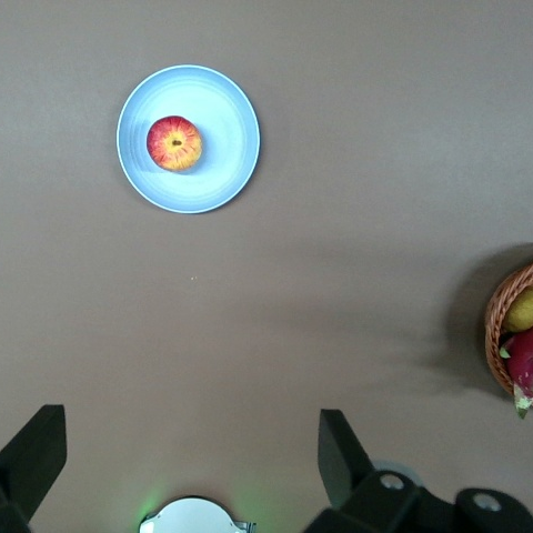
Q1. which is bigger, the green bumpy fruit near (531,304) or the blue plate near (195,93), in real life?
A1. The blue plate

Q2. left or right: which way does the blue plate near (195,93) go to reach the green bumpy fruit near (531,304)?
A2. Right

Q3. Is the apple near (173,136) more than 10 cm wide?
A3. Nope

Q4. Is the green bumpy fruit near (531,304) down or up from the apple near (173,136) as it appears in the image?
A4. Down

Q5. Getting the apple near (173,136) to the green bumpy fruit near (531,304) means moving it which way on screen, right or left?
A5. Right

